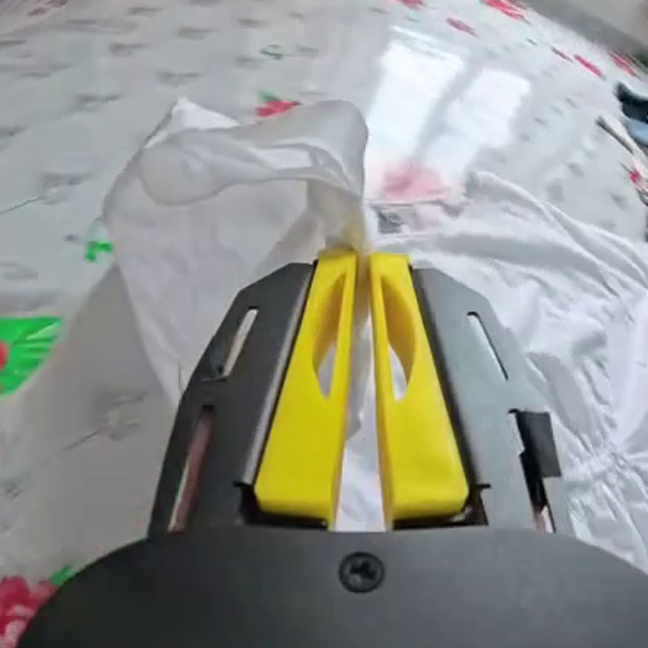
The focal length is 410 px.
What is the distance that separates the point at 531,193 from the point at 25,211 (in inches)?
24.96

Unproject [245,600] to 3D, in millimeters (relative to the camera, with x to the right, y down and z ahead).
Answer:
(-11, 38, 50)

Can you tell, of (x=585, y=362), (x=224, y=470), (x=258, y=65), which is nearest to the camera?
(x=224, y=470)

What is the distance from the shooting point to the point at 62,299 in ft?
1.01

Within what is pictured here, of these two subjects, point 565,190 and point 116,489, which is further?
point 565,190

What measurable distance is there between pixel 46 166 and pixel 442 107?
574mm

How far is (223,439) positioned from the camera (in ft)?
0.25

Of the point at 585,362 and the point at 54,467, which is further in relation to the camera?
the point at 585,362

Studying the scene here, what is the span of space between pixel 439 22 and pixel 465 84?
305 mm

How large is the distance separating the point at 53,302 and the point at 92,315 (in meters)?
0.04

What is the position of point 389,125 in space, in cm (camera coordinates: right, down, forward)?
(8.9, -27.7, 52.5)

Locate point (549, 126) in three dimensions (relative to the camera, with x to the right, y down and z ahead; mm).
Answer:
(445, -382, 671)

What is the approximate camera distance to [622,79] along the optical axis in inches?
42.55

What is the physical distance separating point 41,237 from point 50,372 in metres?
0.13

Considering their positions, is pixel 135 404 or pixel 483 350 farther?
pixel 135 404

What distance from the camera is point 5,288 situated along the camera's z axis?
0.968ft

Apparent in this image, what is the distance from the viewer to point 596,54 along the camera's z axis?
3.726 feet

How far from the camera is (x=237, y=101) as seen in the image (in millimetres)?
470

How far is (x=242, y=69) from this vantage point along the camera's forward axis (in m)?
0.51

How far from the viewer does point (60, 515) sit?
0.794 feet

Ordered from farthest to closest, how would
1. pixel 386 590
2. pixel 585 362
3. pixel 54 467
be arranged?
1. pixel 585 362
2. pixel 54 467
3. pixel 386 590

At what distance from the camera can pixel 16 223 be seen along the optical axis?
322 millimetres

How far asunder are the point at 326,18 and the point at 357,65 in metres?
0.18
